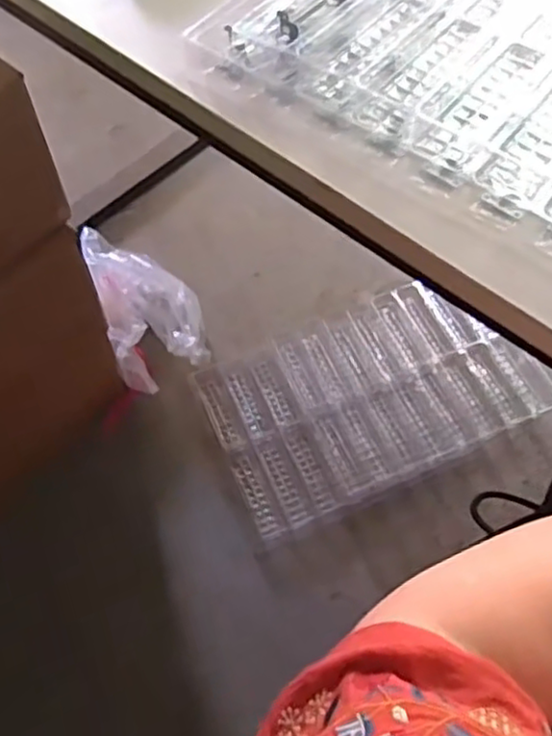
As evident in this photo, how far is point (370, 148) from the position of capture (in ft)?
1.72

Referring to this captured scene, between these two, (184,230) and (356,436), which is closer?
(356,436)

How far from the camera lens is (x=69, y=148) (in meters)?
1.49

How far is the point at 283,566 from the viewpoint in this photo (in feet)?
3.55

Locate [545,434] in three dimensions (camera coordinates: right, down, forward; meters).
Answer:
(0.469, 0.115, 1.195)

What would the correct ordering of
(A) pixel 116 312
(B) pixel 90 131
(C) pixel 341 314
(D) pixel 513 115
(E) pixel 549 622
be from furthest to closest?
(B) pixel 90 131 > (C) pixel 341 314 > (A) pixel 116 312 > (D) pixel 513 115 > (E) pixel 549 622

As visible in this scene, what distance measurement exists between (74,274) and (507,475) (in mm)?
779

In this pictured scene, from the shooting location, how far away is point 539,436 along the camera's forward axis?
1.20m

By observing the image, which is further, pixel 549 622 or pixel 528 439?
pixel 528 439

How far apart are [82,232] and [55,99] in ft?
1.13

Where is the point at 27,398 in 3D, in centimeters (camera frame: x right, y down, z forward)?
(-35.8, 4.4, 99.1)

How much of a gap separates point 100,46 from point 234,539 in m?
0.76

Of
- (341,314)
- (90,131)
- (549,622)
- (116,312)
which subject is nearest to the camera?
(549,622)

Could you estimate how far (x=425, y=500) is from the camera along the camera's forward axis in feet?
3.69

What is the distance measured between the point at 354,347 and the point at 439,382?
162mm

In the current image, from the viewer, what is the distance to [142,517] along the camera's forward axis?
1109 millimetres

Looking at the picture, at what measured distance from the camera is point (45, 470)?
1.04 metres

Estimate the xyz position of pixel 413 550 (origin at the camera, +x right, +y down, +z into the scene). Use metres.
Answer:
(0.215, 0.287, 1.086)

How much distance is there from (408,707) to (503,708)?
1.56 inches

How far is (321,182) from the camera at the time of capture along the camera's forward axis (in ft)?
1.68

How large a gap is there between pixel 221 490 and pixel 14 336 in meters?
0.41

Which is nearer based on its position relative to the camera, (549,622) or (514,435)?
(549,622)

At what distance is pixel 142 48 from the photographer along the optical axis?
57.7 centimetres
